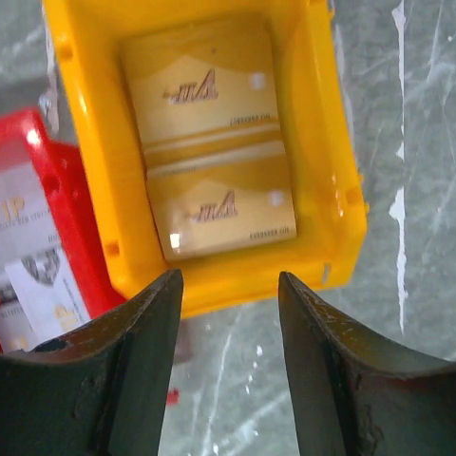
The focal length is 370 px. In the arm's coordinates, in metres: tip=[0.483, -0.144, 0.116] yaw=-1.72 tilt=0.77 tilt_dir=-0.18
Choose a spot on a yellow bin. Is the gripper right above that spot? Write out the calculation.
Yellow bin: at (91, 28)
Where the gripper would land: (233, 246)
Offset right in the picture ≈ -0.069 m
Offset up in the picture ≈ 0.114 m
Picture right, in the arm's axes = (cos(yaw), sin(yaw)) = (cos(-1.72), sin(-1.72)) = (-0.149, -0.989)
Picture up, in the arm's axes = (-sin(yaw), cos(yaw)) = (0.989, -0.149)
Move = offset right × picture right + offset up × picture up = -0.069 × (-0.149, -0.989) + 0.114 × (0.989, -0.149) = (0.123, 0.051) m
Target = tip + move = (0.483, -0.144) + (0.123, 0.051) = (0.606, -0.093) m
Distance to move = √(0.123² + 0.051²) = 0.133 m
Lined up (within 0.02 m)? 0.133 ≥ 0.02, so no
